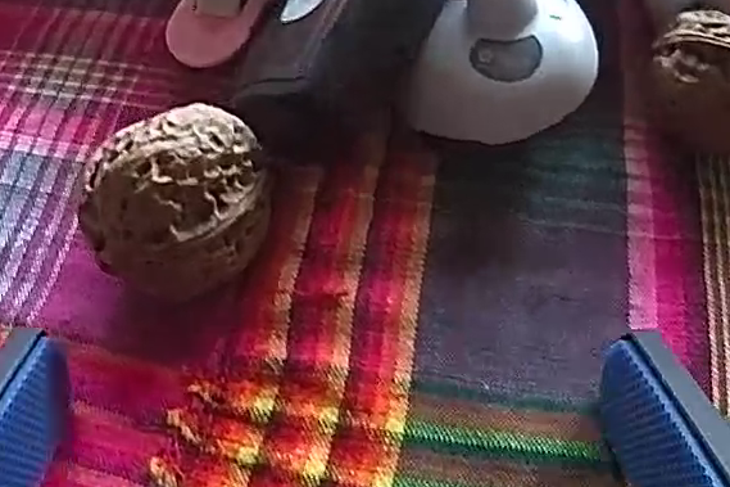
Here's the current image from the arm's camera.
<question>Could the gripper sweep through the whole right half of the photo and hit the brown walnut @ (177, 215)?</question>
<answer>no</answer>
<question>Bucketing x into two bins where bin 0 is the left half, which does the white round gadget @ (508, 61) fall in, column 1 or column 0?</question>
<answer>column 1</answer>
<question>Looking at a see-through print of this image from the printed side, is the brown walnut @ (177, 215) to the left or right of the white round gadget @ (508, 61)?</question>
<answer>left</answer>
